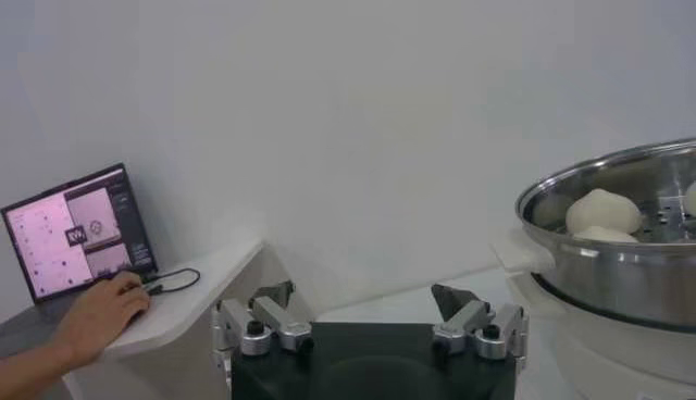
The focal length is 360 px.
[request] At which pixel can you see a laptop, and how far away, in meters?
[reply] <75, 229>, 0.804 metres
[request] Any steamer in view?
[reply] yes
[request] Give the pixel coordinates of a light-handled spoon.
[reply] no light-handled spoon in view
